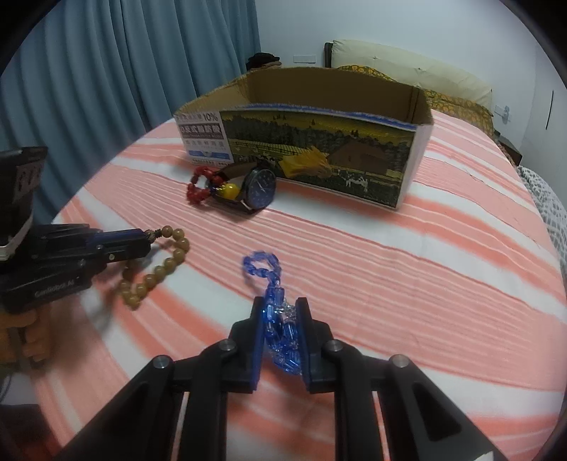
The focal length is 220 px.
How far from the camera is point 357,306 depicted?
135 mm

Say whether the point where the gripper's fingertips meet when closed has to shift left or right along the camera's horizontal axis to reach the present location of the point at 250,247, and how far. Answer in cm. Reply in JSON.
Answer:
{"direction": "left", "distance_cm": 2.5}

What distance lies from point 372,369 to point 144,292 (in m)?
0.172

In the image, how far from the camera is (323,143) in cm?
17.1

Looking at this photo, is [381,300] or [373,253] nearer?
[381,300]

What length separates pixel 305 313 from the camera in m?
0.098

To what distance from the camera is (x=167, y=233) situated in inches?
7.14

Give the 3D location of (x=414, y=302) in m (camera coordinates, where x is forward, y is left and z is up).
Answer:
(0.130, -0.096, -0.040)

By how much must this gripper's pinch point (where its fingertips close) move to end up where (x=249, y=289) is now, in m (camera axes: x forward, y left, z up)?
(0.024, 0.022, 0.005)

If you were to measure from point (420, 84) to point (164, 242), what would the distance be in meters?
2.270

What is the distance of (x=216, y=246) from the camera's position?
0.180m

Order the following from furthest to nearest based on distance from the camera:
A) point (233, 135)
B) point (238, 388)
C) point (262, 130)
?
point (233, 135) → point (262, 130) → point (238, 388)

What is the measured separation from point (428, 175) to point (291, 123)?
0.600ft

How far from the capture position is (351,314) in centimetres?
13.2

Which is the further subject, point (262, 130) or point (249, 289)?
point (262, 130)

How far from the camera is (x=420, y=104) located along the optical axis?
19.1 cm

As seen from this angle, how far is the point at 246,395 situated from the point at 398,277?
131mm

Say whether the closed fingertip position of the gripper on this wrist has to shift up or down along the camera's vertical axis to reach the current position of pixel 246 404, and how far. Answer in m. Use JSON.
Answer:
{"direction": "down", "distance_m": 0.058}

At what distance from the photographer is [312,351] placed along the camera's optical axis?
72 mm

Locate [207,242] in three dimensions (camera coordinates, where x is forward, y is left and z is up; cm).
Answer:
(18.3, 6.2, 0.2)

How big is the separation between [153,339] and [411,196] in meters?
0.269

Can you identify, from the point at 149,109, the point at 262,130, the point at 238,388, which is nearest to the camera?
the point at 238,388

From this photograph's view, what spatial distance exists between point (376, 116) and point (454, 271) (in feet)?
0.454

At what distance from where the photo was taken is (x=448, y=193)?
192mm

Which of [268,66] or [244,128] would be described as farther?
[268,66]

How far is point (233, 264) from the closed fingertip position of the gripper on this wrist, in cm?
5.7

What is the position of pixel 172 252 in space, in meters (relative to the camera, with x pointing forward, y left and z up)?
(0.181, 0.097, -0.006)
